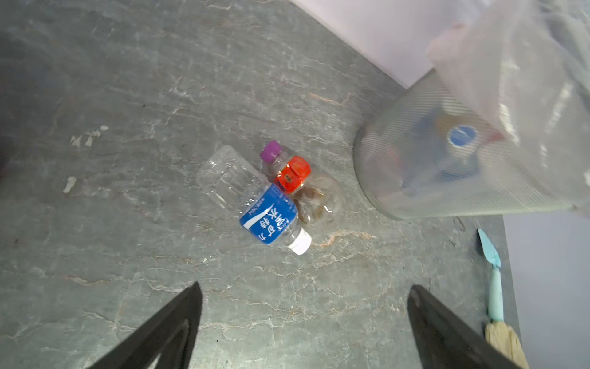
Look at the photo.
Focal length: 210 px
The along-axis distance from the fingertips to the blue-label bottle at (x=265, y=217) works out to 14.4 centimetres.
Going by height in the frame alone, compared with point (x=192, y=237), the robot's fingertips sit lower.
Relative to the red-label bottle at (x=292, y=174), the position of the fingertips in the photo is lower.
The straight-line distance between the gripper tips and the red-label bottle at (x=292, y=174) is 21.0 centimetres.
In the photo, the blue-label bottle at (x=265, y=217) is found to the left of the gripper.
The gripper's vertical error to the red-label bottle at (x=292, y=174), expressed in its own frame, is 3.5 centimetres down.
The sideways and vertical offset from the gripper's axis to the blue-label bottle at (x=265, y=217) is 3.7 centimetres to the left and 5.9 centimetres down.
